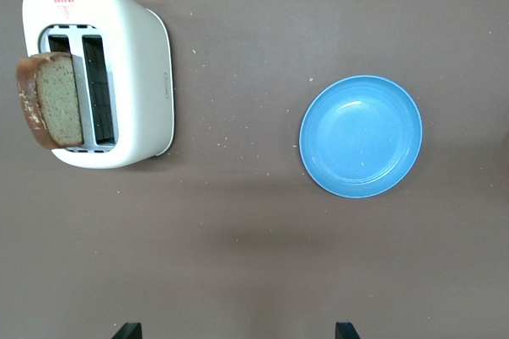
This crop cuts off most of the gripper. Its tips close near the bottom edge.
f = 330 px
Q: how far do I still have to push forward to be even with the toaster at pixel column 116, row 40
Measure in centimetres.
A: 24.0
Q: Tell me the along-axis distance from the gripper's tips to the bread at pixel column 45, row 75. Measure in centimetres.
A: 20.0
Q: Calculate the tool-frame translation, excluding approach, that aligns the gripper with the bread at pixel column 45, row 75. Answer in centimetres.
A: left by 22.2 and up by 18.6
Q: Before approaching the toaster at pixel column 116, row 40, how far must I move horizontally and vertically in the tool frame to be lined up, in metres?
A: left by 0.161 and up by 0.238
